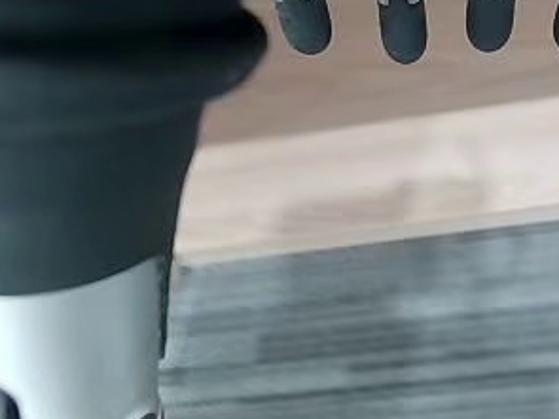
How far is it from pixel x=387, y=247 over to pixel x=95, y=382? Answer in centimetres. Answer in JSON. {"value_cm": 58.2}
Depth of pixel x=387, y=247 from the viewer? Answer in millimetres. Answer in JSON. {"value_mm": 645}
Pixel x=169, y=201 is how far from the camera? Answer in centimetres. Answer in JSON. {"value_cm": 7.4}
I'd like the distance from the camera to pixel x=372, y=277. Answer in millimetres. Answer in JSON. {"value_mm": 644}
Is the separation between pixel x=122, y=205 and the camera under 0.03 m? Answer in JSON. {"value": false}
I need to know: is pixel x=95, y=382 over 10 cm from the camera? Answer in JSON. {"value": false}
